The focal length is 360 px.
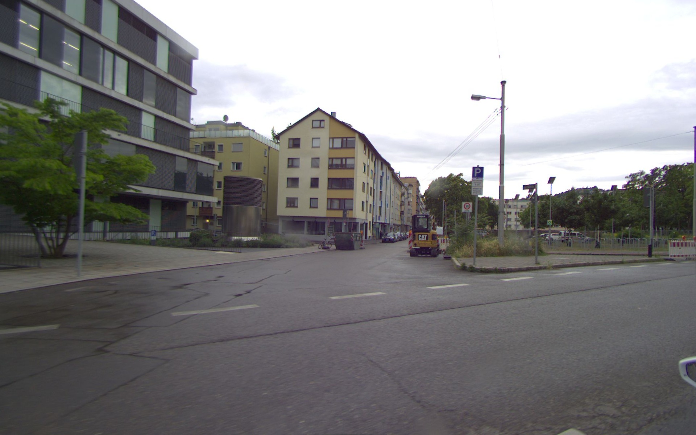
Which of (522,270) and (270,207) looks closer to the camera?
(522,270)

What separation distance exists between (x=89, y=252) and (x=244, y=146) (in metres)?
41.4

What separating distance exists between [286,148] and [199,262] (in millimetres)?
40058

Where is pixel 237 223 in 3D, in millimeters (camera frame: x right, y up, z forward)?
(-9633, -296, 30303)

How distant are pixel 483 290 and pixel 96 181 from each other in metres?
13.8

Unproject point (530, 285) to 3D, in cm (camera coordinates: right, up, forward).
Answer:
(463, -163, 920)

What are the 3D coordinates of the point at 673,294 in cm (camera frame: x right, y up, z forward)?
(732, -161, 809)

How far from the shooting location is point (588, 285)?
9.15 metres

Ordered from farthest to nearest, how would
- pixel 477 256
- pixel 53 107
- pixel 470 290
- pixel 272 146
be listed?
pixel 272 146 > pixel 477 256 > pixel 53 107 > pixel 470 290

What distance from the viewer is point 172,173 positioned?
1237 inches

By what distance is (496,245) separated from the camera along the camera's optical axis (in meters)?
20.4

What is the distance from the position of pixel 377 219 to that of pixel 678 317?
62.8 m

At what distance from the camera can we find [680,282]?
32.3 ft

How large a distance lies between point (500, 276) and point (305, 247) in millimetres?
17133

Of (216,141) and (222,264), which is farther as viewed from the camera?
(216,141)

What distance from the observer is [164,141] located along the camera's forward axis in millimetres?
33996

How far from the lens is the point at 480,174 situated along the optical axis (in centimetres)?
1381

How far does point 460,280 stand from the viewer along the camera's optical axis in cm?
982

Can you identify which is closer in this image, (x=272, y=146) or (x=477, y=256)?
(x=477, y=256)

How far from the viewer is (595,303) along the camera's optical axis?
6885 mm

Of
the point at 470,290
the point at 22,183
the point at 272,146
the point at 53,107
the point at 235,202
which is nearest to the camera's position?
the point at 470,290

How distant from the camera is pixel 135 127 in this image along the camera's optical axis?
3075cm

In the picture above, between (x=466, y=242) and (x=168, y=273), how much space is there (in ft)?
49.9
